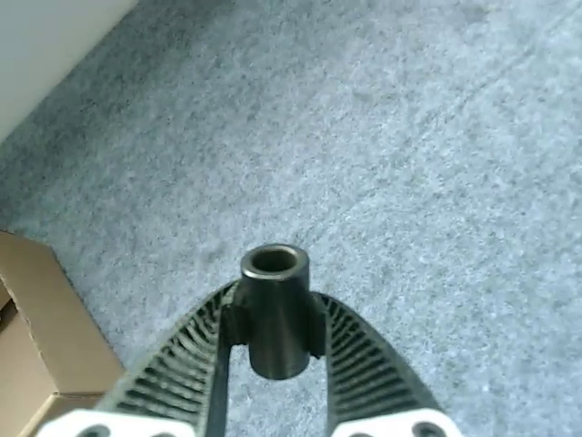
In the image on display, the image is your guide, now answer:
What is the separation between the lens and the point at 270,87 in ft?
0.900

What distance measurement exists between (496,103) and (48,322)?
26.6 centimetres

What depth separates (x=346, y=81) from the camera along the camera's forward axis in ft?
0.824

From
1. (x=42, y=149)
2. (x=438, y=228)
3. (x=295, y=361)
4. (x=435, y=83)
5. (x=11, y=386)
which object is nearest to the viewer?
(x=295, y=361)

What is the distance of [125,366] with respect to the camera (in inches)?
9.50

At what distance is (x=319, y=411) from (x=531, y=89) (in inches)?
7.33

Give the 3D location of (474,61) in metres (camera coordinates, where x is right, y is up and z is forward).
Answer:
(0.093, 0.085, 0.222)

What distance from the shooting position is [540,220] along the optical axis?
7.13 inches

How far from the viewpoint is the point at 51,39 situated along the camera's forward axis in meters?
0.361

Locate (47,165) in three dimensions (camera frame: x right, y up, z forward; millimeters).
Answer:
(-212, 45, 344)

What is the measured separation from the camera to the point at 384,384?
86 millimetres

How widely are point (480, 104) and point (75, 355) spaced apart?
25.0 cm

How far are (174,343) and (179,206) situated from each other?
0.600ft

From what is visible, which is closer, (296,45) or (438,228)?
(438,228)

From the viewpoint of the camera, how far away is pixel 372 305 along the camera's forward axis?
196 mm

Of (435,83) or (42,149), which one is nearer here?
(435,83)

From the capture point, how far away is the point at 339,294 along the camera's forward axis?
20.5 centimetres

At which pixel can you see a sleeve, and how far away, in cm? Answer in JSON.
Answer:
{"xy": [274, 282], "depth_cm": 10.4}
